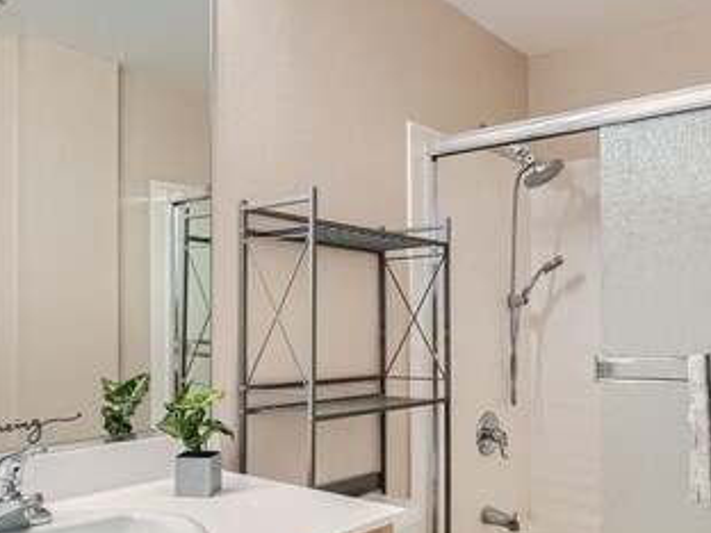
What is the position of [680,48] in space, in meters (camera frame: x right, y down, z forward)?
(1.22, -0.81, 2.76)

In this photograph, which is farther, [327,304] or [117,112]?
[327,304]

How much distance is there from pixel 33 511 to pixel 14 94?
30.7 inches

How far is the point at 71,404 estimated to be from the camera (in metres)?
1.35

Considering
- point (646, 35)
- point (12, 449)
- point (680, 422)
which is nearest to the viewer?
point (12, 449)

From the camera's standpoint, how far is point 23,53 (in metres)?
1.33

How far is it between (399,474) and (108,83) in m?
1.44

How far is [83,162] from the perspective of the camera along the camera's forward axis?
1414 millimetres

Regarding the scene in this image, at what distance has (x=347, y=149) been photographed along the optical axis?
2093 mm

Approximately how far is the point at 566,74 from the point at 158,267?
2155mm

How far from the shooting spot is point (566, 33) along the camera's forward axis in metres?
2.88

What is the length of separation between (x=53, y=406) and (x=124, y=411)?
0.51 ft

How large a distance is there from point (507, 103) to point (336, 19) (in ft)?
3.66

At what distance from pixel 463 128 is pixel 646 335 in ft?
3.46

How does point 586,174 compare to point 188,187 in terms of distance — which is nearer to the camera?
point 188,187

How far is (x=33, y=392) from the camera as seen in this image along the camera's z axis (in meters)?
1.29

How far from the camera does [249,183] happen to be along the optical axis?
5.79 ft

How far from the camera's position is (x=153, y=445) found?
1.48 meters

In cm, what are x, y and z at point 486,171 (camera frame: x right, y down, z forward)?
(50, -36, 274)

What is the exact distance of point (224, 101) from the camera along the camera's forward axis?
67.6 inches

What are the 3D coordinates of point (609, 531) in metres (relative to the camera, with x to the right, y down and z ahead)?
(0.74, 0.78, 2.01)

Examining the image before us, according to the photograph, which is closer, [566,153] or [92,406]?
[92,406]

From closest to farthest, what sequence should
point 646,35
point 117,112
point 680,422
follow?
point 117,112, point 680,422, point 646,35
